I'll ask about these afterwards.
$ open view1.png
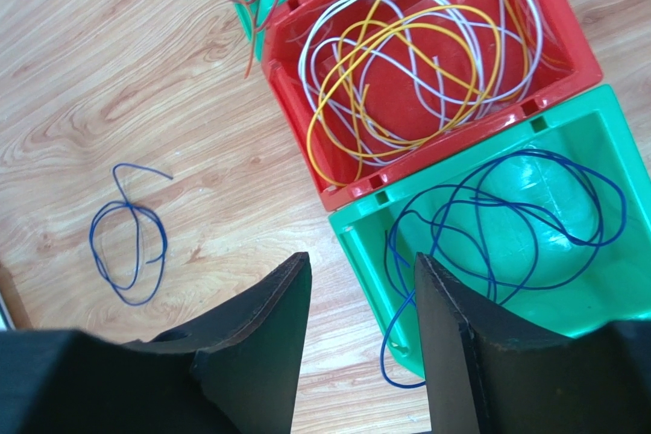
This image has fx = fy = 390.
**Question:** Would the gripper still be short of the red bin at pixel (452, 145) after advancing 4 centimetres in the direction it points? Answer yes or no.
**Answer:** yes

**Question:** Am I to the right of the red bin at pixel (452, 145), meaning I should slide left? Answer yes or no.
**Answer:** no

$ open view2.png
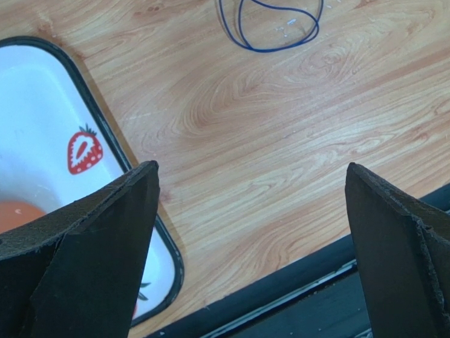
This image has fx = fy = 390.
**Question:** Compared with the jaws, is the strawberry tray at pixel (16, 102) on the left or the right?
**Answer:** left

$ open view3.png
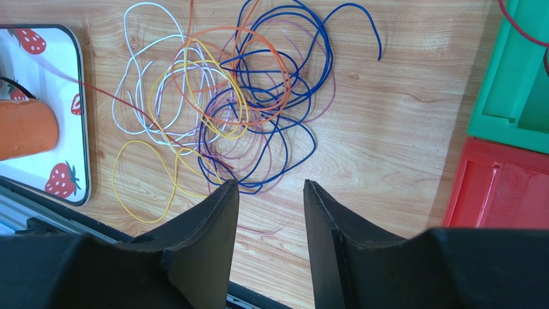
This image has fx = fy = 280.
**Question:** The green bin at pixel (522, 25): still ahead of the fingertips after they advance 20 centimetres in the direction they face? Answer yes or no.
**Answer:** no

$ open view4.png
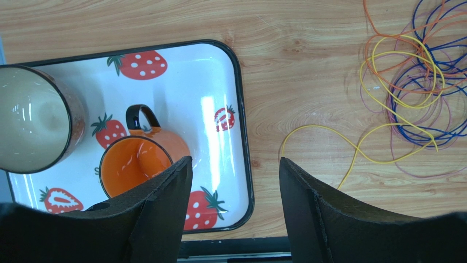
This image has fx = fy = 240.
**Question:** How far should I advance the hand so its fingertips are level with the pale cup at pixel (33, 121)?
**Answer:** 13.9 centimetres

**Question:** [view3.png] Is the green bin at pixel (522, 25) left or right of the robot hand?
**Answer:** right

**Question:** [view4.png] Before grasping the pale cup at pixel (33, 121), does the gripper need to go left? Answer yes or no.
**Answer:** yes

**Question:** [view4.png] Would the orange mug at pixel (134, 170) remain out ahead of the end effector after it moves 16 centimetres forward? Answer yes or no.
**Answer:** no

